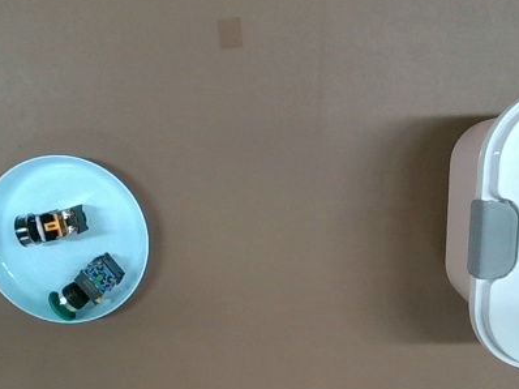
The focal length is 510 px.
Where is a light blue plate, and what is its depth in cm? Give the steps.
Pixel: (55, 182)
Endpoints: (1, 177), (124, 301)
Apparent span = sqrt((124 - 1)^2 + (301 - 177)^2) = 175 px
Physical span ≈ 18.5 cm
Depth = focal length * physical span / apparent span = 510 * 18.5 / 175 = 53.9 cm
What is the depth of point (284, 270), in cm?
56.5
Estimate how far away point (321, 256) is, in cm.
56.2
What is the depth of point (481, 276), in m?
0.408
